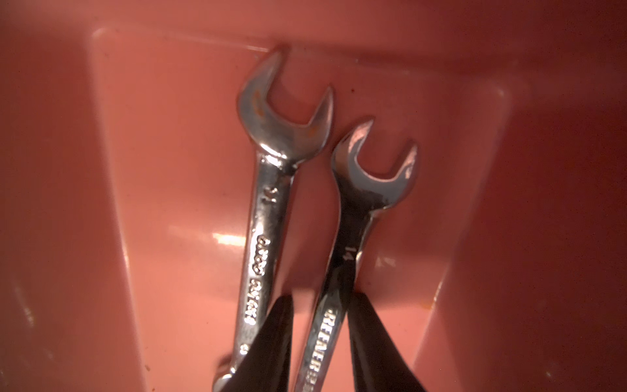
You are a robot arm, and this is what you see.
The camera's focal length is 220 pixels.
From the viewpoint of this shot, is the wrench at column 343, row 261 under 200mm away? Yep
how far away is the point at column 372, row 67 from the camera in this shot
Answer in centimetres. Roughly 6.8cm
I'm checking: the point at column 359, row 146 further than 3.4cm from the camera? Yep
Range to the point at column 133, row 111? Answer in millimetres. Roughly 71mm
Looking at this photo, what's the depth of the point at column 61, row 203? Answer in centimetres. Roughly 6.6cm
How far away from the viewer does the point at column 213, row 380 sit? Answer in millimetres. Roughly 112mm
